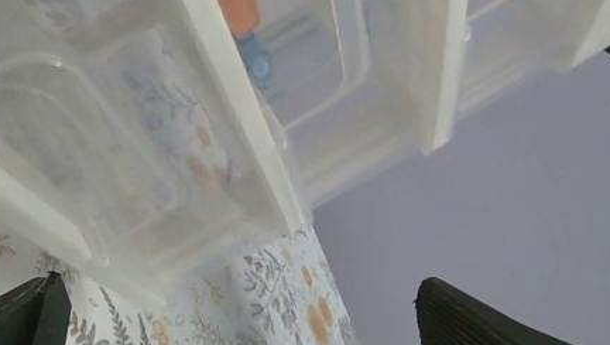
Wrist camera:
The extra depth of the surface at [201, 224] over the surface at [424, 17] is 3.7 cm.
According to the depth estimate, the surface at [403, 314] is 69.9 cm from the camera.
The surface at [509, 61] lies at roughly 25.3 cm from the camera.
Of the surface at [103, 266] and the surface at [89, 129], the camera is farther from the surface at [103, 266].
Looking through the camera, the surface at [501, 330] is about 10.6 cm away.
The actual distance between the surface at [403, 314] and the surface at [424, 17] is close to 56.7 cm.
